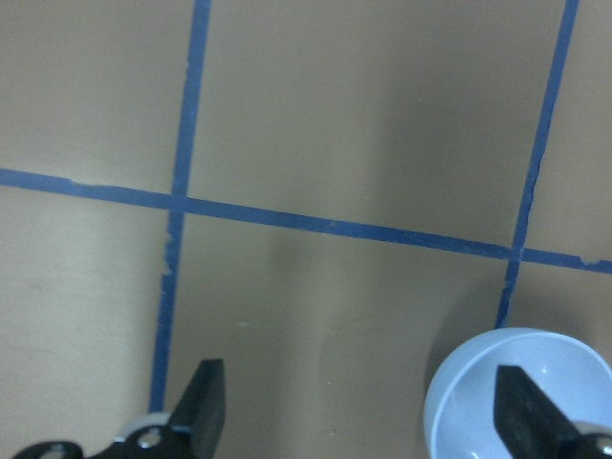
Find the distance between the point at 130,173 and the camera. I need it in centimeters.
~27.8 centimeters.
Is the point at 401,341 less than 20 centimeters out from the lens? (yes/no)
No.
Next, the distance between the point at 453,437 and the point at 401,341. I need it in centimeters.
~7.9 centimeters.
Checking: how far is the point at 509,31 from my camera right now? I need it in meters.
~0.299 meters.
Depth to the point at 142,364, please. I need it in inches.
~11.7 inches.
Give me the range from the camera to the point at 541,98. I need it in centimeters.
~31.1 centimeters.
